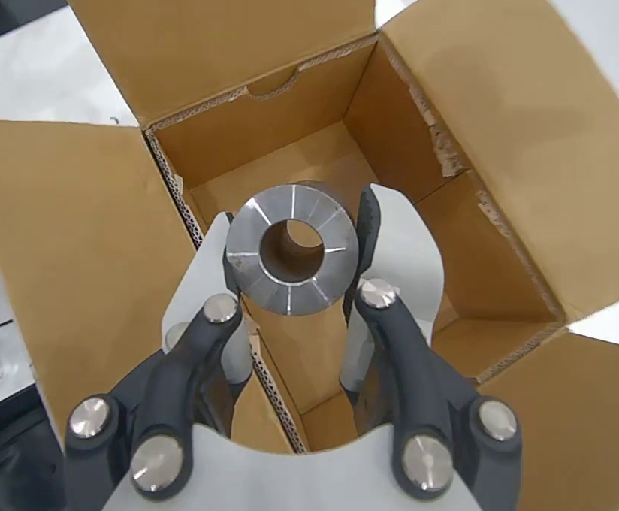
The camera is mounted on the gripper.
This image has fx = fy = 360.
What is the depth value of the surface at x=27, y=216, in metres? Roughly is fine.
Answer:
0.20 metres
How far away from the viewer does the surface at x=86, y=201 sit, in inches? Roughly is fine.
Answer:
9 inches
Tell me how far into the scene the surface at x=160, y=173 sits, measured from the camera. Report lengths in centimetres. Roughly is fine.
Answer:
28 centimetres
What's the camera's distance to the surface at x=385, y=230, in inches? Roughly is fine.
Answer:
4 inches
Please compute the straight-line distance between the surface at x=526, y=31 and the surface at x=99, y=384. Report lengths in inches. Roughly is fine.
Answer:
15 inches
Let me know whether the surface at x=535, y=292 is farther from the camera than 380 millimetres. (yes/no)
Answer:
No
